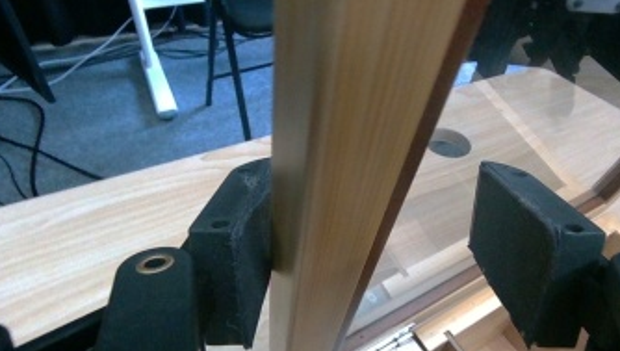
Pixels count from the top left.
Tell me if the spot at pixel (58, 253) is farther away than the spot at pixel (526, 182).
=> yep
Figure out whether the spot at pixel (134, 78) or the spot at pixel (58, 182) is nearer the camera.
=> the spot at pixel (58, 182)
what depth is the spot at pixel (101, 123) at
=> 1.420 m
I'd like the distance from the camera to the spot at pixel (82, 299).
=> 0.279 m
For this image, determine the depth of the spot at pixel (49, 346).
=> 0.064 m
